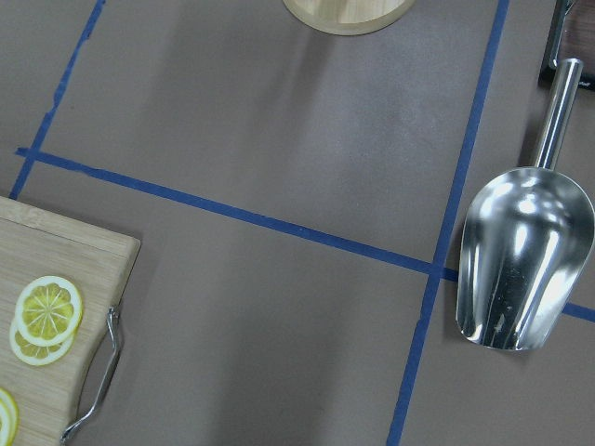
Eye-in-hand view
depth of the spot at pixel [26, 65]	444 mm
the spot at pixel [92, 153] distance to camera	418 mm
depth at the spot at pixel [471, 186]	386 mm
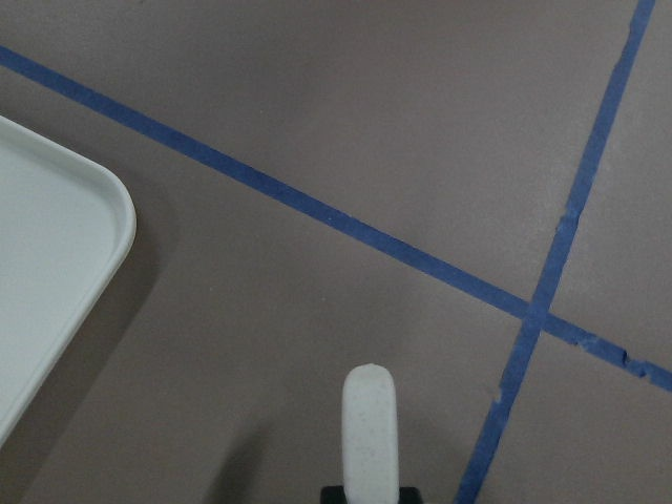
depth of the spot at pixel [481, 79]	275 mm
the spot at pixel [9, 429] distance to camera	204 mm
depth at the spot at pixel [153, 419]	217 mm
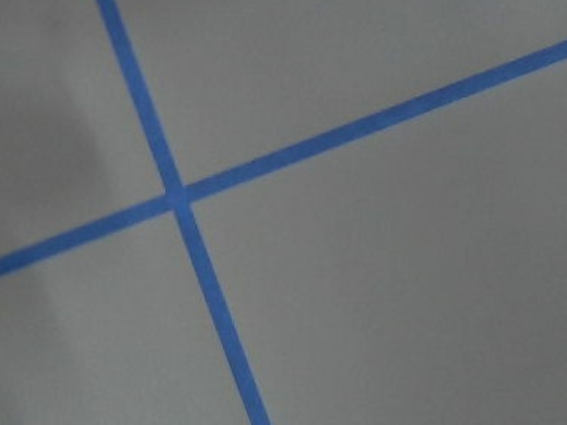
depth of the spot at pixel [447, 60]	379 mm
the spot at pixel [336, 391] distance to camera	375 mm
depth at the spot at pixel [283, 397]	376 mm
